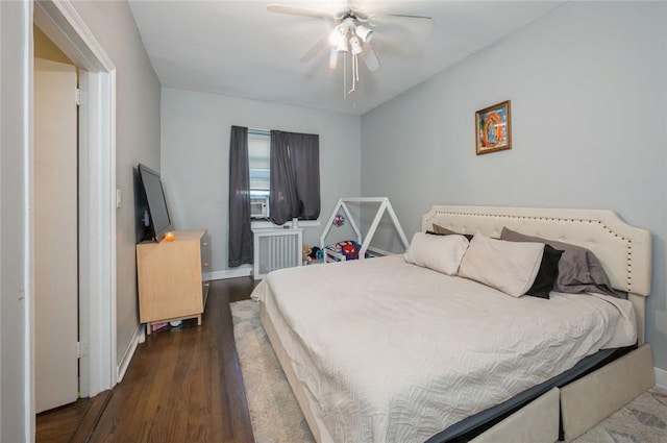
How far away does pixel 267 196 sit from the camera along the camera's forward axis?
411 cm

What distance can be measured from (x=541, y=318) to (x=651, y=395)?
95 cm

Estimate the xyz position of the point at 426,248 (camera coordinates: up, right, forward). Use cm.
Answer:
(-24, 82, 235)

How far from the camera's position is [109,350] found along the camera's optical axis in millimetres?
1577

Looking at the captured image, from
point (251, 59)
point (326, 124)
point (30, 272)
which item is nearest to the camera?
point (30, 272)

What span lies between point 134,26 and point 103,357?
2.49 metres

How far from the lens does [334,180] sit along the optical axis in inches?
178

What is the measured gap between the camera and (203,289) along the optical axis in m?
2.62

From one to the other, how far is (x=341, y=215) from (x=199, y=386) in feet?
10.9

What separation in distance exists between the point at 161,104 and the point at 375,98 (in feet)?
9.38

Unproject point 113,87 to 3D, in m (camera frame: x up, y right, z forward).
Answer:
(0.81, -1.33, 1.60)

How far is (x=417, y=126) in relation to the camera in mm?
3375

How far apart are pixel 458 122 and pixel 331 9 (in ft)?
5.49

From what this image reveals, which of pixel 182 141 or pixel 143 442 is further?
pixel 182 141

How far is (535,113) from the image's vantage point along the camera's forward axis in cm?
218

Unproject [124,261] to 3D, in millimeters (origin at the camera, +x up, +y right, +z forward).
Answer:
(-273, -1442, 1835)

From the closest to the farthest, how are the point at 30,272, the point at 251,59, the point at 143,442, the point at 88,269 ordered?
the point at 30,272 → the point at 143,442 → the point at 88,269 → the point at 251,59

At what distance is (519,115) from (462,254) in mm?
1320

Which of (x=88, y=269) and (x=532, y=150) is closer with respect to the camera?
(x=88, y=269)

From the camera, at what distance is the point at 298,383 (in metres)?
1.37

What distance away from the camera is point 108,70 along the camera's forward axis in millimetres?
1570

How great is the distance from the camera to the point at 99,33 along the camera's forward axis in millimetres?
1476

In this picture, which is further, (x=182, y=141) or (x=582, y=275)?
(x=182, y=141)
